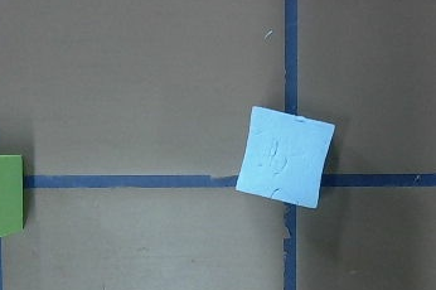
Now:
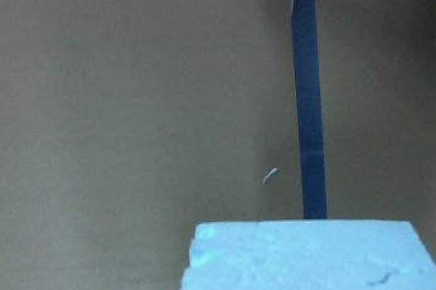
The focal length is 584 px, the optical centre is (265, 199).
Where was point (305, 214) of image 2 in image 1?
[286, 56]
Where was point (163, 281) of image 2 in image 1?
[206, 92]
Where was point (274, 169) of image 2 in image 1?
[271, 31]
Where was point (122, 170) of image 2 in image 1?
[190, 28]
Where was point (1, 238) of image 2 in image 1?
[121, 62]
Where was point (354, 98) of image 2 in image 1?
out of view
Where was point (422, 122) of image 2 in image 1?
[349, 12]
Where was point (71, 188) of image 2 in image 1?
[162, 36]
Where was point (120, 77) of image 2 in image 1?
out of view
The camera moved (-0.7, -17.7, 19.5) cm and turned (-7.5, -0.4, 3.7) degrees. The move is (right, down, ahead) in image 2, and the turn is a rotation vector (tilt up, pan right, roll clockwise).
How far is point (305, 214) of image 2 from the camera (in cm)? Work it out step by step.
Match in image 1: (286, 56)
Lens distortion: small
Without the rotation = (286, 56) rotated by (7.5, 0.4, -3.7) degrees = (279, -29)
Parallax in y = -29 - 214 = -243 px
Pixels from centre = -29 - 199 = -228 px
Depth = (focal length × move down - pixels from centre × move ahead) / parallax = (584 × (-17.7) - (-228) × 19.5) / (-243) = (-10336.8 - (-4446)) / (-243) = -5890.8 / (-243) = 24.2 cm
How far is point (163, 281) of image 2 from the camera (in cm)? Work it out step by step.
Match in image 1: (206, 92)
Lens distortion: small
Without the rotation = (206, 92) rotated by (7.5, 0.4, -3.7) degrees = (199, 15)
Parallax in y = 15 - 281 = -266 px
Pixels from centre = 15 - 199 = -184 px
Depth = (focal length × move down - pixels from centre × move ahead) / parallax = (584 × (-17.7) - (-184) × 19.5) / (-266) = (-10336.8 - (-3588)) / (-266) = -6748.8 / (-266) = 25.4 cm
